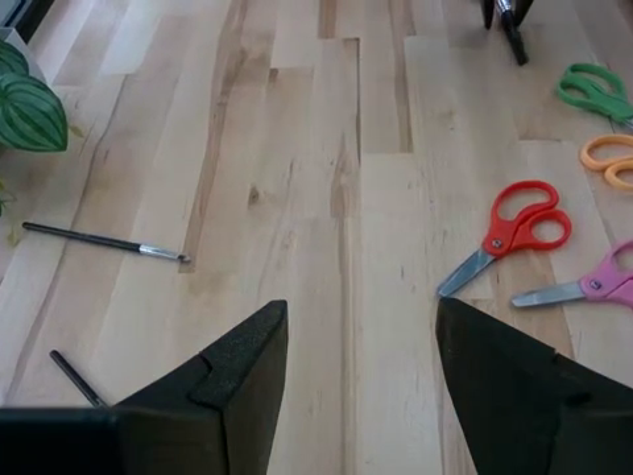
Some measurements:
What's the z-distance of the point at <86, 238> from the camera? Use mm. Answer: Depth: 327 millimeters.
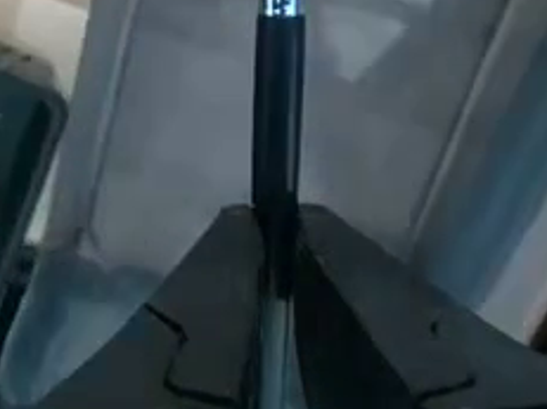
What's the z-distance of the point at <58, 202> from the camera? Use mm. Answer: Depth: 296 millimeters.
